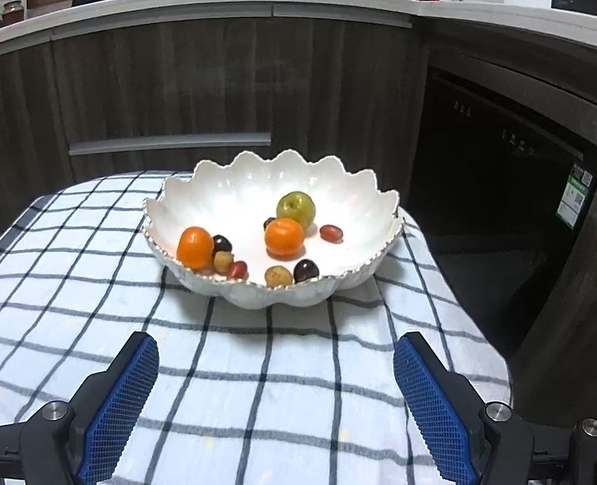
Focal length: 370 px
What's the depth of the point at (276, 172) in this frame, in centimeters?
50.8 cm.
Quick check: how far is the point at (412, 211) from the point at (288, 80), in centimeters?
50.3 cm.
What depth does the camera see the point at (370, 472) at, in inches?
8.4 in.
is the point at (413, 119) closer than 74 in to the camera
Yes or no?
Yes.
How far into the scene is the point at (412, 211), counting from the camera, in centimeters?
102.9 cm.
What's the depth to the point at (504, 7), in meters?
0.448 m.
